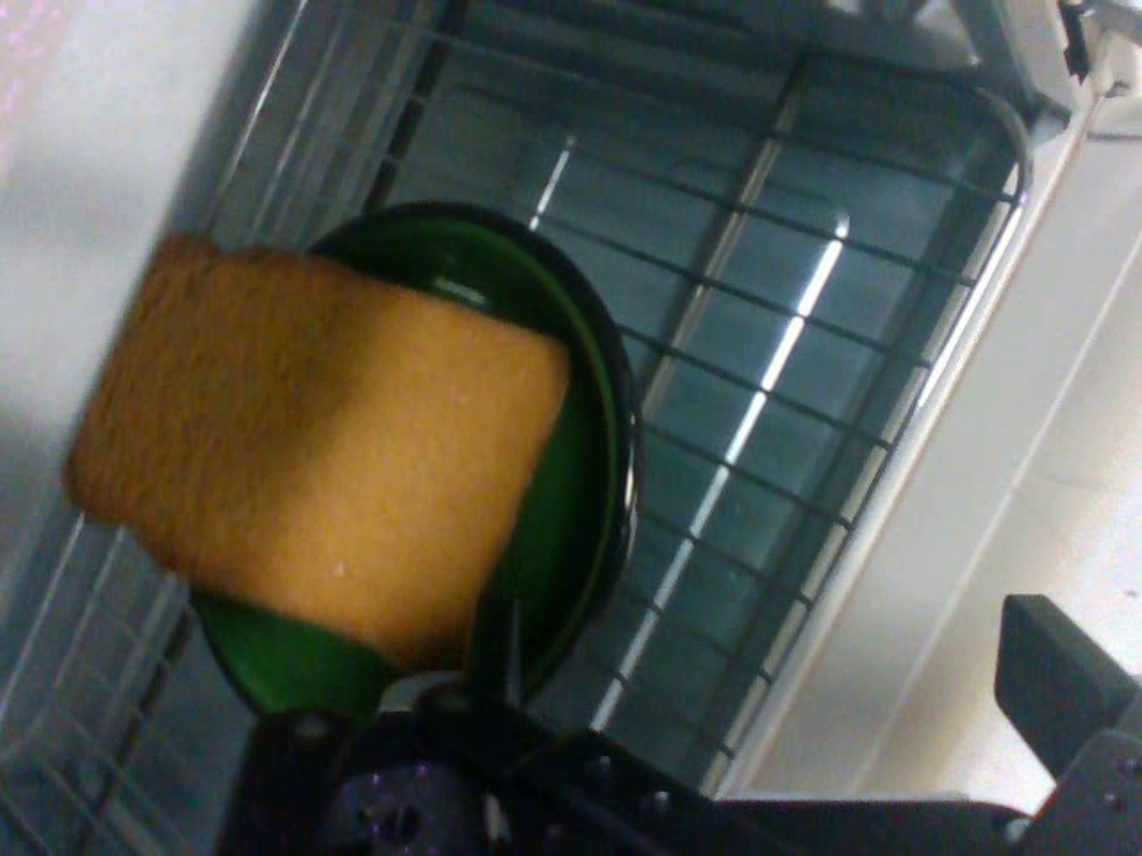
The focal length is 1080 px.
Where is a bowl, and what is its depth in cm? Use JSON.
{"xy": [580, 471], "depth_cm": 30.9}
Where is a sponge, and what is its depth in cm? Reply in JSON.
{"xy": [313, 471], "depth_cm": 30.7}
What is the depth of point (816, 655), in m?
0.309
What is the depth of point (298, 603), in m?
0.310
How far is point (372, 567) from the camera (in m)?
0.311
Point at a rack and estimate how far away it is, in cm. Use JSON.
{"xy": [805, 357], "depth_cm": 33.8}
